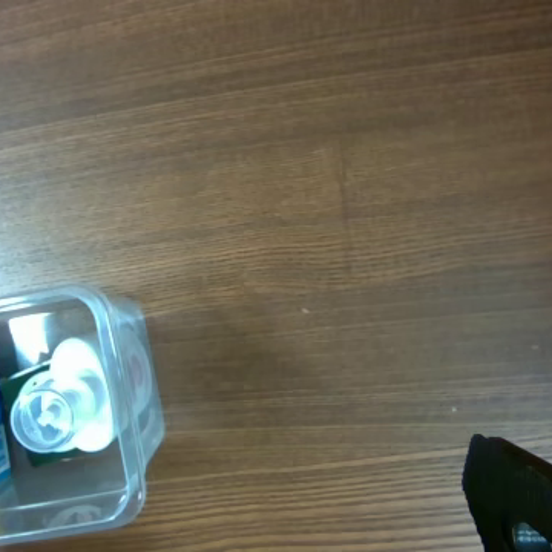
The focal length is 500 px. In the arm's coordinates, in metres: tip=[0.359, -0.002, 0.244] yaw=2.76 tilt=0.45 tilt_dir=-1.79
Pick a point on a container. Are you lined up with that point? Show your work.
Container: at (54, 316)
Going straight down, the gripper lands at: (269, 330)
Error right in the image ≈ -0.159 m
Error up in the image ≈ 0.007 m
Image right, in the arm's axes = (cos(yaw), sin(yaw)) = (cos(2.76), sin(2.76)) = (-0.928, 0.372)
Image up, in the arm's axes = (-sin(yaw), cos(yaw)) = (-0.372, -0.928)
Move = error right × image right + error up × image up = -0.159 × (-0.928, 0.372) + 0.007 × (-0.372, -0.928) = (0.145, -0.066) m
Goal = tip + move = (0.359, -0.002) + (0.145, -0.066) = (0.504, -0.068) m
Length of the move = √(0.145² + (-0.066)²) = 0.159 m
Lined up (within 0.02 m)? 0.159 ≥ 0.02, so no
